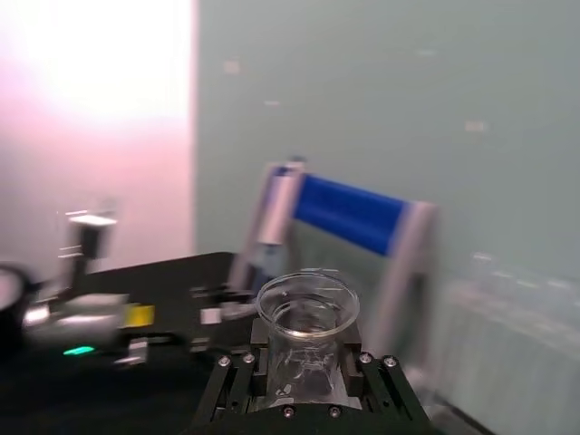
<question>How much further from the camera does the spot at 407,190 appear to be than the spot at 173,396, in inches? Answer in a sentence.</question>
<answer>That's about 2.6 in.</answer>
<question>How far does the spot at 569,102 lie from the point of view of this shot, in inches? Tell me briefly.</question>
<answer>Roughly 13.7 in.</answer>
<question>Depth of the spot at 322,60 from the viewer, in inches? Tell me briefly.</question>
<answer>Roughly 24.4 in.</answer>
